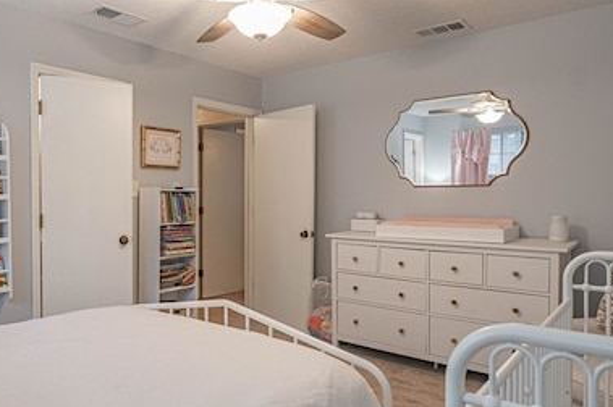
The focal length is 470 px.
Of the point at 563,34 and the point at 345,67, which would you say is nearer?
the point at 563,34

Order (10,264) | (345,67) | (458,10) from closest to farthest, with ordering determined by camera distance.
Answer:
(10,264)
(458,10)
(345,67)

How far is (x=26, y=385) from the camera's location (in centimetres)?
124

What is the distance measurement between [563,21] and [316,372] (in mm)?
2910

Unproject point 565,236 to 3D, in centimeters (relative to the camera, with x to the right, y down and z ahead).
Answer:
(156, 21, 317)

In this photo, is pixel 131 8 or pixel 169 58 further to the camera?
pixel 169 58

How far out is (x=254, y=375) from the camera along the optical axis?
1.38 metres

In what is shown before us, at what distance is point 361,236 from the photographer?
3.58 m

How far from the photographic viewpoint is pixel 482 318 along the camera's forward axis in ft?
10.3

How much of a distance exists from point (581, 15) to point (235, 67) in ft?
8.10

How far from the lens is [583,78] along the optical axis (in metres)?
3.23

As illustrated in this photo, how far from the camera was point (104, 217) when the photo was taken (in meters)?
2.95

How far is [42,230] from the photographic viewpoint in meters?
2.73

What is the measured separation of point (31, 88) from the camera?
2702 millimetres

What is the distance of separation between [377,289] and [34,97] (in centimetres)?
266

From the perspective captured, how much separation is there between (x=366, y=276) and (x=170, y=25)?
87.9 inches

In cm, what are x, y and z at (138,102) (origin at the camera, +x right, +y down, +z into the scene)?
(-127, -76, 335)

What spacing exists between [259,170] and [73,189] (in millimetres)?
1882

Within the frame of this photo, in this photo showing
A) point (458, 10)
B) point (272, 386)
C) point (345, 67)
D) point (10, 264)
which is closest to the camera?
point (272, 386)

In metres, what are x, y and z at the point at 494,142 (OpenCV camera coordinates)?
(1.28, -0.42, 3.52)

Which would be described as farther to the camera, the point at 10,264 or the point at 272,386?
the point at 10,264

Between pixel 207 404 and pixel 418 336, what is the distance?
7.86ft

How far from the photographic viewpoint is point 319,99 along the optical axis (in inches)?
167
